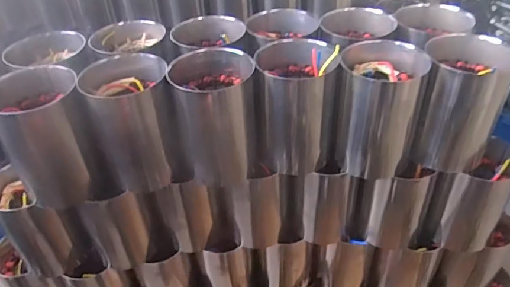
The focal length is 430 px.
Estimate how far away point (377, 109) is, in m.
0.459
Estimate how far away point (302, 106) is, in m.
0.463
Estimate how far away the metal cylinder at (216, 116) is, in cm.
50.3
